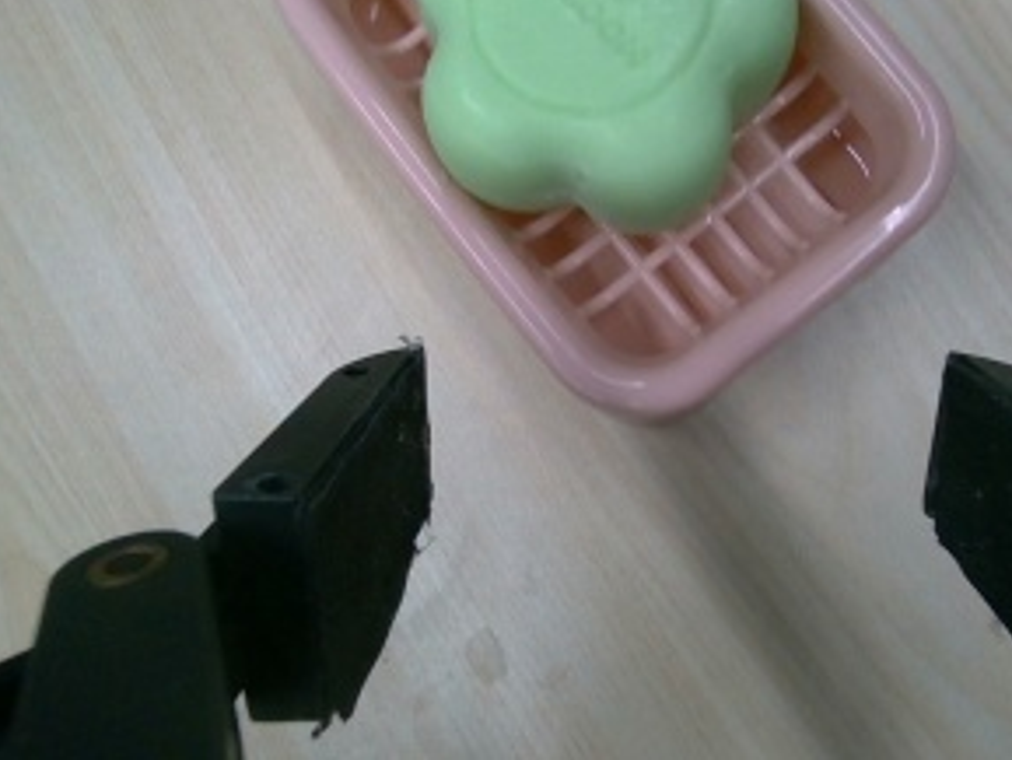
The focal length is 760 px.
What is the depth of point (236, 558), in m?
0.07
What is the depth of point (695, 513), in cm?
16.4
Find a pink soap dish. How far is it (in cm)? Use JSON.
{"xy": [649, 313], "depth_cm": 15.2}
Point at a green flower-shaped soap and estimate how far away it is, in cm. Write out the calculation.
Location: (614, 22)
Edges: (428, 75), (779, 75)
Size in pixels = 779 - 428 = 351 px
Actual size ~ 5.7 cm
Distance from the camera = focal length * actual size / size in pixels = 760 * 5.7 / 351 = 12.3 cm
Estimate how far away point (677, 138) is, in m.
0.12
